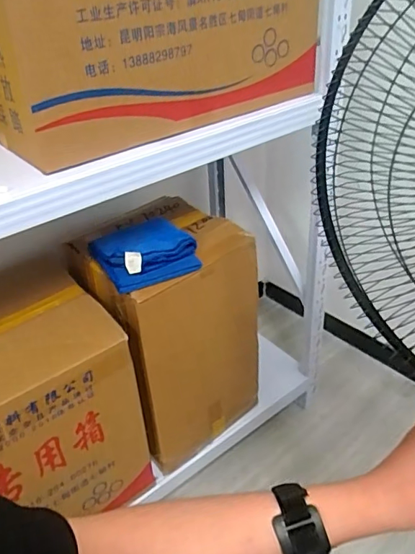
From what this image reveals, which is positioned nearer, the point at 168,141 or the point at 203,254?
the point at 168,141

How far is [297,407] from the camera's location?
1424mm

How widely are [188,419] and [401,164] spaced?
76.3cm

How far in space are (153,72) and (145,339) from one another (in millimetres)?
475

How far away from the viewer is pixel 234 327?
107.4cm

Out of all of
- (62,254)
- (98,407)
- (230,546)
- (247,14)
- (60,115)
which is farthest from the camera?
(62,254)

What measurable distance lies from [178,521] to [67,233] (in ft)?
2.414

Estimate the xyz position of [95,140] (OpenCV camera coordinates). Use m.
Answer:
(-0.170, -0.209, 0.657)

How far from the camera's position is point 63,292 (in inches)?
37.52

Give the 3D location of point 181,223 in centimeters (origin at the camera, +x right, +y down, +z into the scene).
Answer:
(-6.0, -12.1, 101.0)

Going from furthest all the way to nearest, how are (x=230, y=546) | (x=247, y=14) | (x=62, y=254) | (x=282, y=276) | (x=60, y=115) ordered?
1. (x=282, y=276)
2. (x=62, y=254)
3. (x=247, y=14)
4. (x=60, y=115)
5. (x=230, y=546)

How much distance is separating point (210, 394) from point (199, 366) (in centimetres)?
10.0

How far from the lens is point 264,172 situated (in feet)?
4.647

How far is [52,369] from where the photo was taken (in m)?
0.763

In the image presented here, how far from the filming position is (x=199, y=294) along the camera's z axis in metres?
0.936

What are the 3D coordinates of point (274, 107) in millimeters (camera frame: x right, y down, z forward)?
(125, -320, 839)

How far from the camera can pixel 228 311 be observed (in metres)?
1.038

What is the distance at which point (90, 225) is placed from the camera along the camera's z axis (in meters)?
0.992

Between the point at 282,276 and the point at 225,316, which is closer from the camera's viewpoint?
the point at 225,316

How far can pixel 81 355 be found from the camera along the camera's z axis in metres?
0.792

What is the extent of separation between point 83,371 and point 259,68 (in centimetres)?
62.2

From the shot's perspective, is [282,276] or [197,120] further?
[282,276]

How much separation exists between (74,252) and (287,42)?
0.610m
